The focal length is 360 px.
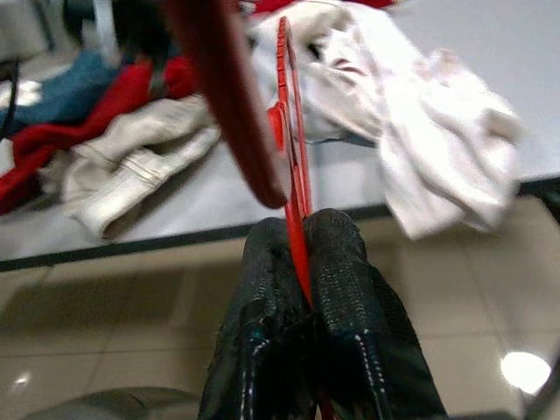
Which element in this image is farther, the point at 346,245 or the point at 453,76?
the point at 453,76

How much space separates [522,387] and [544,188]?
73.3 centimetres

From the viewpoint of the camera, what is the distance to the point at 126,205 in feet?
0.950

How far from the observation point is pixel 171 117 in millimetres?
345

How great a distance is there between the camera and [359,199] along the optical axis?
25.7 centimetres

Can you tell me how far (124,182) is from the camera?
305 mm

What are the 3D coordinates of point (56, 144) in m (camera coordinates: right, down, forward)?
(-0.234, -0.064, 0.363)

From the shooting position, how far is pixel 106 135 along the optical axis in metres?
0.337

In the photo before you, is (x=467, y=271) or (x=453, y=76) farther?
(x=467, y=271)

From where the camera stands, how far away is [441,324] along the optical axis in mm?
866

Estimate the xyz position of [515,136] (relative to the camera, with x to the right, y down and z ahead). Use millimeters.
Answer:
(167, -51, 250)

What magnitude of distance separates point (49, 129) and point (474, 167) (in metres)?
0.381

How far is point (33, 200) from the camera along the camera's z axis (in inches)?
14.72

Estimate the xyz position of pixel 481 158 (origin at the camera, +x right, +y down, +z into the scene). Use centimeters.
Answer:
(12.3, -2.9, 21.6)

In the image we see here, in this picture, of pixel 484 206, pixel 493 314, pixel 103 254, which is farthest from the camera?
pixel 493 314

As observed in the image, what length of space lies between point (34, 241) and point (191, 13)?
1.159 feet

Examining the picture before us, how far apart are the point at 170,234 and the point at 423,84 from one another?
247mm

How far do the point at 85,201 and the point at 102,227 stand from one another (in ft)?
0.143

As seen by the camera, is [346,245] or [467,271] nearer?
[346,245]

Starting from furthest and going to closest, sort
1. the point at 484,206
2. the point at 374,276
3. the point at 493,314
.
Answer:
the point at 493,314, the point at 484,206, the point at 374,276

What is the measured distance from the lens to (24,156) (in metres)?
0.363

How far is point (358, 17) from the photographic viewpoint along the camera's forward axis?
0.391 metres

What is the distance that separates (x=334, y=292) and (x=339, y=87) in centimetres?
27.5
